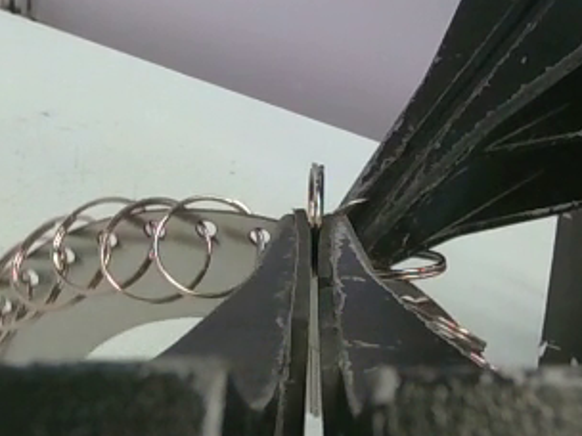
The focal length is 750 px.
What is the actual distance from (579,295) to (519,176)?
465 millimetres

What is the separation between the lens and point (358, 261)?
0.116 metres

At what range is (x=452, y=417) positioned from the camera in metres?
0.034

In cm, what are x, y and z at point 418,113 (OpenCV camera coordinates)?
(2.7, -2.2, 15.6)

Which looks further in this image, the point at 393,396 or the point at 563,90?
the point at 563,90

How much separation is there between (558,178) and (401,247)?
4.7cm

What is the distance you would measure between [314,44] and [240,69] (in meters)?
0.100

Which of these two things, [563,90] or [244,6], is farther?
[244,6]

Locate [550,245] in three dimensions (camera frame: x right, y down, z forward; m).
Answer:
(0.228, 0.024, 0.654)

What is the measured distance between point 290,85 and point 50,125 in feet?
0.955

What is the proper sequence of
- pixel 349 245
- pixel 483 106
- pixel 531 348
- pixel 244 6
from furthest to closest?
1. pixel 244 6
2. pixel 531 348
3. pixel 483 106
4. pixel 349 245

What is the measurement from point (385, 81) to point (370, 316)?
0.741m

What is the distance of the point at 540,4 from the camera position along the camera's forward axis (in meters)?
0.148

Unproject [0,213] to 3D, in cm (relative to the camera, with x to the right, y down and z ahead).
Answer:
(-21.0, -0.5, 55.4)

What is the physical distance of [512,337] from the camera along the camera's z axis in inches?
21.36

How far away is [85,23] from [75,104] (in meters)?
0.252

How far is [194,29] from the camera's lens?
86.6 centimetres

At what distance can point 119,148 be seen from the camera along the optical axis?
65.8 centimetres

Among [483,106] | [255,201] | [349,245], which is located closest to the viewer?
[349,245]

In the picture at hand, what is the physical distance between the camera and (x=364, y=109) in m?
0.835

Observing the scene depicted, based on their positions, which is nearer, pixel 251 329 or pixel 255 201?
pixel 251 329

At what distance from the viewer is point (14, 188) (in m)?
0.582

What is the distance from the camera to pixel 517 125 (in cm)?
16.3
